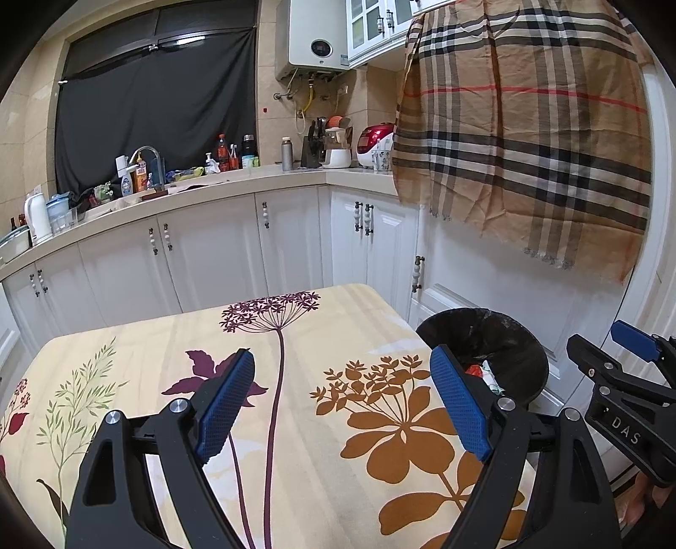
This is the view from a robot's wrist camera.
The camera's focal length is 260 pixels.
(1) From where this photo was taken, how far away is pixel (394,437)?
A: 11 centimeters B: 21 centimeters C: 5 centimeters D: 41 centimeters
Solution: B
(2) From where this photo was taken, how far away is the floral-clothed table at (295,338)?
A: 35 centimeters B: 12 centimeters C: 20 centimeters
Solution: A
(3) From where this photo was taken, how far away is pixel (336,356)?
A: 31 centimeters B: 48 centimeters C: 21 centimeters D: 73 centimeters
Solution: A
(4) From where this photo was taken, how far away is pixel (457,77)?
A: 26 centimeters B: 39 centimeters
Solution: B
